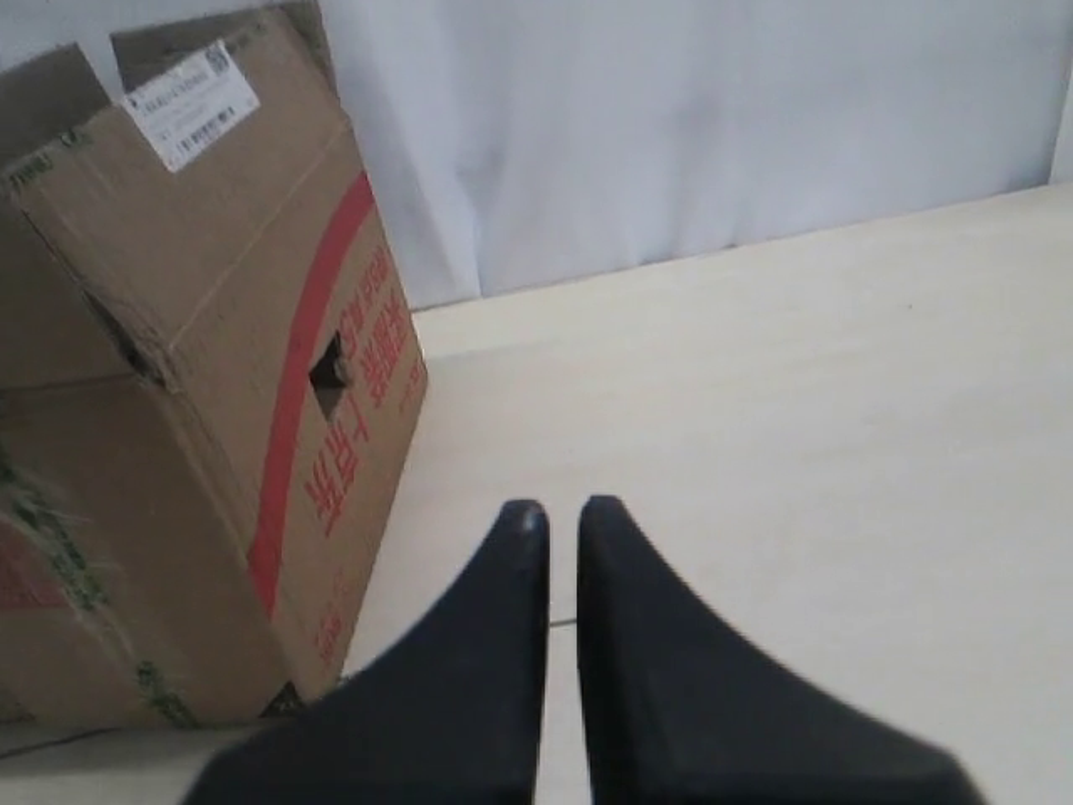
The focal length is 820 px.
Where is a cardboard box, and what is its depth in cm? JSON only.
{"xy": [213, 368], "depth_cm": 30.1}
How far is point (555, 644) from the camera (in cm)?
36.6
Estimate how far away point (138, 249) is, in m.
0.276
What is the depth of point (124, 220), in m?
0.274
